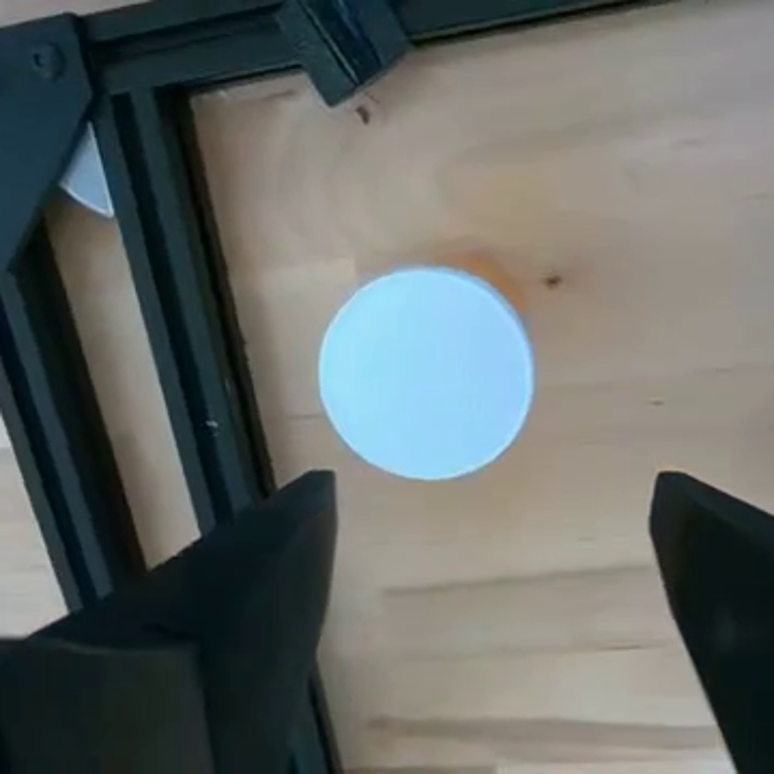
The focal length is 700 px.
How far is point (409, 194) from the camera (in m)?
0.198
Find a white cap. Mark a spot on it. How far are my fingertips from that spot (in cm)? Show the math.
Where the fingertips would meet: at (494, 515), depth ~ 11.0 cm
White cap: at (426, 355), depth ~ 14.2 cm
Ahead = object depth - fingertip depth = 14.2 - 11.0 = 3.2 cm
Right of the fingertips ~ -1.1 cm
Down from the fingertips ~ -2.7 cm
Distance = sqrt(ahead**2 + right**2 + down**2) = sqrt(3.2**2 + (-1.1)**2 + (-2.7)**2) = 4.3 cm
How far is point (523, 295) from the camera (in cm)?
20.2
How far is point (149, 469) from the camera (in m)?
0.234
